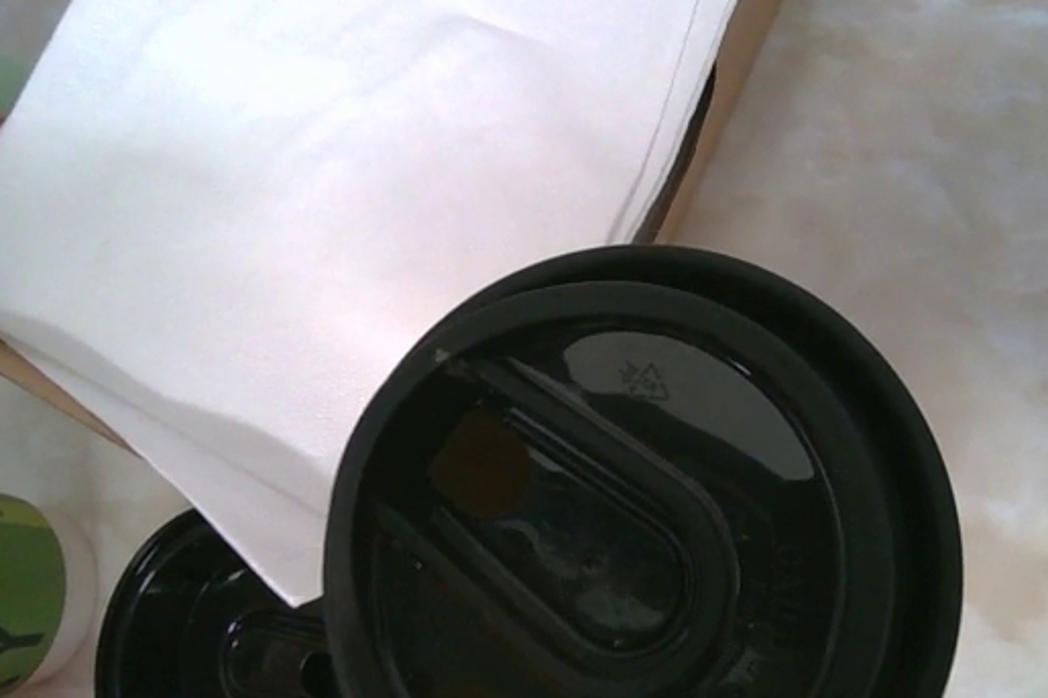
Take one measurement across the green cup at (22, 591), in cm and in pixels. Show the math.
Actual size: about 5.7 cm
Opposite edges: (22, 499), (22, 684)
Size in pixels = 684 - 499 = 185 px
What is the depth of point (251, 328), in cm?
20.7
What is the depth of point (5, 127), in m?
0.242
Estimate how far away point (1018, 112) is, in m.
0.210
